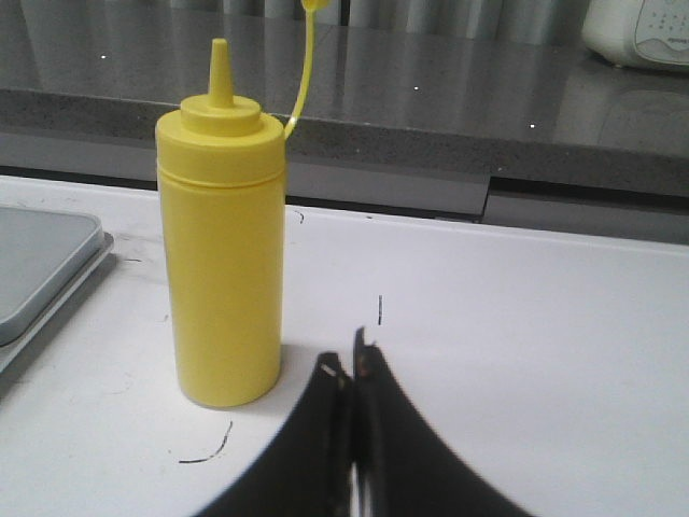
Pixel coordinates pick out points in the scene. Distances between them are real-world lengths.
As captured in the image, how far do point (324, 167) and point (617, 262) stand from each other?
0.958 feet

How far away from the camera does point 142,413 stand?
0.993 feet

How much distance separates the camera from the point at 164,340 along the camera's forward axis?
356 mm

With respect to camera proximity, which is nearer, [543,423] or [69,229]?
[543,423]

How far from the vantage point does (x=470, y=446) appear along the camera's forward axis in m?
0.30

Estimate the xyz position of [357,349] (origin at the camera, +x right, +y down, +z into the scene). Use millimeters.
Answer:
(12, 71, 365)

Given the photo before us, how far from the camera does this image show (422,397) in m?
0.33

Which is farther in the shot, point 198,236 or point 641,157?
point 641,157

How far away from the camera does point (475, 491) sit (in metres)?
0.07

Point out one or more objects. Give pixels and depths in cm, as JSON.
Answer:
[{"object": "scale", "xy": [43, 264], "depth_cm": 35.9}, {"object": "bottle", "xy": [221, 253], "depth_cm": 25.6}, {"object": "white appliance", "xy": [637, 30], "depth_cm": 79.7}]

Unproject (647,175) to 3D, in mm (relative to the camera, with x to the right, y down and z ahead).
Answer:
(284, -66, 496)

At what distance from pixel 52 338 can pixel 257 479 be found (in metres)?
0.33

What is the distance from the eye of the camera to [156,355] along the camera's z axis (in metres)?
0.34

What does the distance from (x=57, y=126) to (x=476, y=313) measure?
1.416 ft

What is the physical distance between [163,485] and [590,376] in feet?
0.90

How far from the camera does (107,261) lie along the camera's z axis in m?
0.43

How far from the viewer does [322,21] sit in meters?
1.04

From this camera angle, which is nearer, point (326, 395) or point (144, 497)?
point (326, 395)
